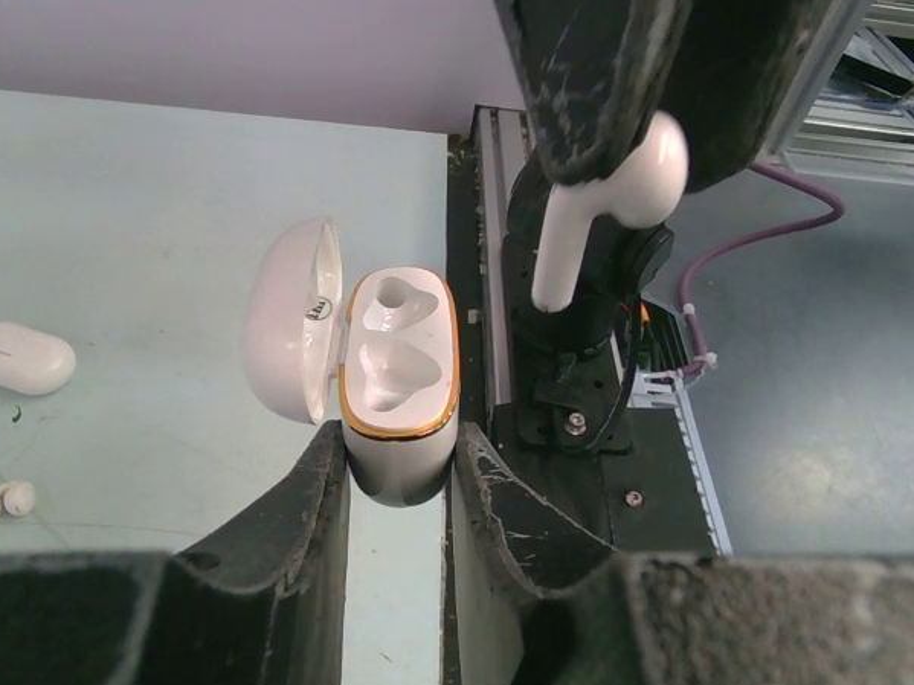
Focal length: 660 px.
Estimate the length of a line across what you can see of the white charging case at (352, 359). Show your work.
Real size ≈ 4.1 cm
Endpoints: (248, 307), (457, 412)
Size in pixels = √((457 − 248)² + (412 − 307)²) = 234 px
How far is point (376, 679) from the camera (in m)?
0.30
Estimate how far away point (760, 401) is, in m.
0.44
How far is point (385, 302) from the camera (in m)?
0.14
